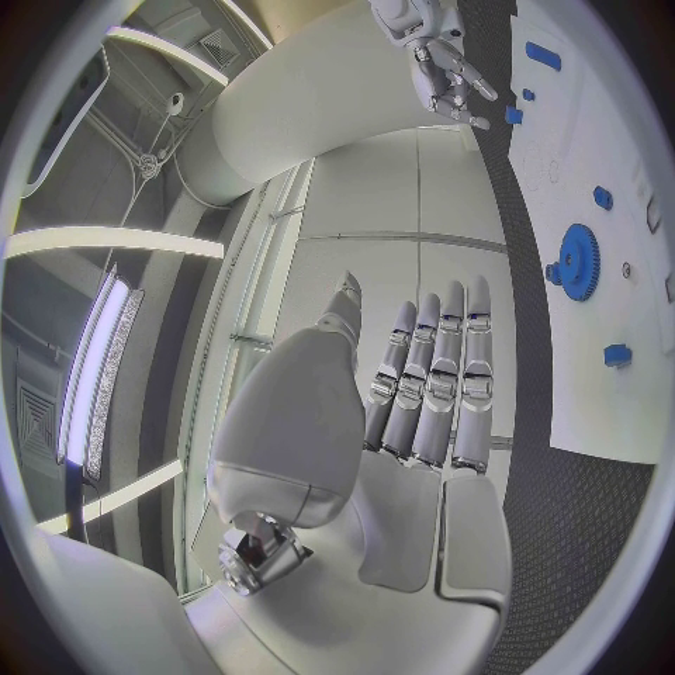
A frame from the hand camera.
From the lens, the spot at pixel (348, 241) is about 1.19 m away.
As for the spot at pixel (384, 246) and the spot at pixel (321, 218), the farther away is the spot at pixel (321, 218).
Relative to the camera, the spot at pixel (369, 201) sits at a depth of 1.19 m.
The distance from the spot at pixel (180, 353) to the spot at pixel (348, 241) is 1.69 m.
The depth of the spot at pixel (180, 353) is 1.42 m.
